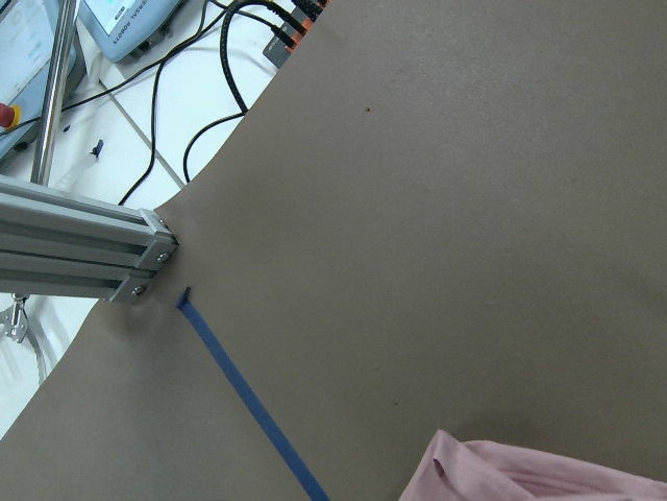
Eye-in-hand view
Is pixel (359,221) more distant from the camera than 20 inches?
nope
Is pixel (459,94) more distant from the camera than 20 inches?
nope
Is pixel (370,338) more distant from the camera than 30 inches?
nope
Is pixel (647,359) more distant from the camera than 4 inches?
yep
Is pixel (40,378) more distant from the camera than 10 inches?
yep
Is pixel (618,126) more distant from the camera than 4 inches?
yep
